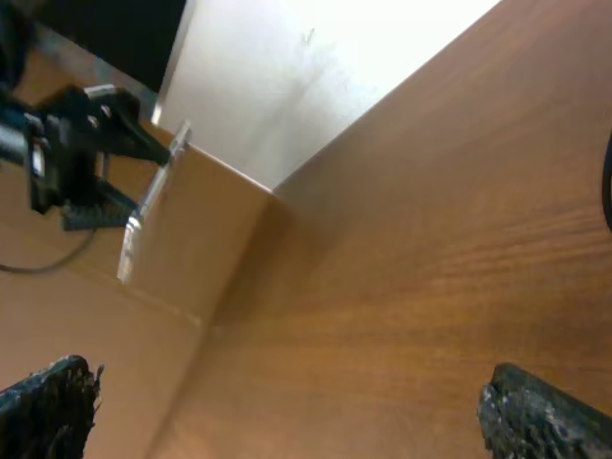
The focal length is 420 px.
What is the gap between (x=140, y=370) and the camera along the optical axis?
917 mm

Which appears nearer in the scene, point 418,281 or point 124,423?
point 418,281

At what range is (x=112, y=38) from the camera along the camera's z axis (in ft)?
3.257

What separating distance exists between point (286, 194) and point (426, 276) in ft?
2.156

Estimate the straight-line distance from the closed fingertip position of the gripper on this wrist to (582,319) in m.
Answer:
0.213

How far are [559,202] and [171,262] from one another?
2.897 ft

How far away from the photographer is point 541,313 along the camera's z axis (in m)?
0.259

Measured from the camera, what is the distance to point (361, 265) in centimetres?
49.3

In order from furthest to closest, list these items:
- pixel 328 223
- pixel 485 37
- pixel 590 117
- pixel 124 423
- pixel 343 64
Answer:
pixel 124 423
pixel 343 64
pixel 328 223
pixel 485 37
pixel 590 117

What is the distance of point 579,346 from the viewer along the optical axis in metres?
0.229

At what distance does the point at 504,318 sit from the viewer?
0.921 feet

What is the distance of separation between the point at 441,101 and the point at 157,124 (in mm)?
794

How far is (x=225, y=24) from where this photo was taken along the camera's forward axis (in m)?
0.735

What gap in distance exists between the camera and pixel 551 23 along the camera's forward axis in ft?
1.353

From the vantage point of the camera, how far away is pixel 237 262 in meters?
1.087

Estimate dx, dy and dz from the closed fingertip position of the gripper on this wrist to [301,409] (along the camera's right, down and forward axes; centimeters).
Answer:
(-0.2, 15.8, 34.6)

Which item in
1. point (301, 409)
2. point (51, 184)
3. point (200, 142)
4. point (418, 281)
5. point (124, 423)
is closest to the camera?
point (51, 184)

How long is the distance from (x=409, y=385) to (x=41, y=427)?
0.293 metres

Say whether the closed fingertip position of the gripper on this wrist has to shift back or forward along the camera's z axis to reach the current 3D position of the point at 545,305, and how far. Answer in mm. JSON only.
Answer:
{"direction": "forward", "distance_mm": 165}

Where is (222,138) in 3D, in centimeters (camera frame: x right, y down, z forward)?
(-21.2, -23.1, 104.3)

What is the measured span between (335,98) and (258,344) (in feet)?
1.550

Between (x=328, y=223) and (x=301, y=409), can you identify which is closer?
(x=301, y=409)

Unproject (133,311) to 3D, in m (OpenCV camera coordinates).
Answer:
(-0.398, 0.189, 0.940)

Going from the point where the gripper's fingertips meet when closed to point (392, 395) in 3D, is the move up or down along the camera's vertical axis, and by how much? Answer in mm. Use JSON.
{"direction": "down", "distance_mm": 99}

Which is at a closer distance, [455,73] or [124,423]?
[455,73]

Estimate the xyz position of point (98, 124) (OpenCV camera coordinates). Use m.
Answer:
(-0.160, -0.081, 0.314)

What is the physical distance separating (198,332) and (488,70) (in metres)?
0.819
